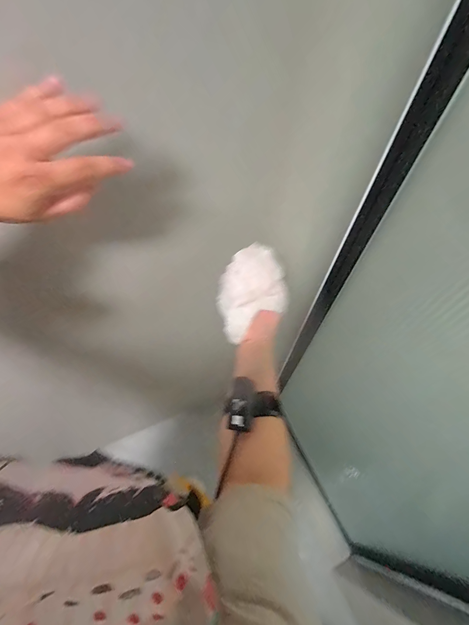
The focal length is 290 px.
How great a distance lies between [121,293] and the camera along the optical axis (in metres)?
0.611

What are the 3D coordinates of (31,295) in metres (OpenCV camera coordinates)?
(-0.357, -0.029, 0.501)

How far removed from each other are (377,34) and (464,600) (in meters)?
1.165

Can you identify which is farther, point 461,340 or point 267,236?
point 461,340

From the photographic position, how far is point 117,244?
1.760ft

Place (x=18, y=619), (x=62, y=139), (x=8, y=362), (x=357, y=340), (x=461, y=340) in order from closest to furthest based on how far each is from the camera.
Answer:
(x=18, y=619), (x=62, y=139), (x=8, y=362), (x=461, y=340), (x=357, y=340)

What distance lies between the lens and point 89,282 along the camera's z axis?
55.7 cm

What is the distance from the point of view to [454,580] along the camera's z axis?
2.444 feet

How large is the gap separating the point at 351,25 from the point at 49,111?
360mm

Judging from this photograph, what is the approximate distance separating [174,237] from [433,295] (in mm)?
1292

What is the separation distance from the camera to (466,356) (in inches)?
49.05

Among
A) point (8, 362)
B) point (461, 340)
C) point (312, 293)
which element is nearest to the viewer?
point (8, 362)

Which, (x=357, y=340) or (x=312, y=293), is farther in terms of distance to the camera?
(x=357, y=340)

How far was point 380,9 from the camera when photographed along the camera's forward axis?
332mm

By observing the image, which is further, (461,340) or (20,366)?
(461,340)

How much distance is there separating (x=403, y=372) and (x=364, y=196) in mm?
1060

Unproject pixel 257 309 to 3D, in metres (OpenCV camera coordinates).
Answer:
(0.041, -0.005, 0.504)

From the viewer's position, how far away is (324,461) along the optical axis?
1.407 m

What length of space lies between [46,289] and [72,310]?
0.066m

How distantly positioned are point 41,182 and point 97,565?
12.31 inches

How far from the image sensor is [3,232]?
0.408m

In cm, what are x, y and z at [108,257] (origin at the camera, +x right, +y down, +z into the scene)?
(-24.0, -10.5, 54.6)

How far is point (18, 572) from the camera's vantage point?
0.179 metres
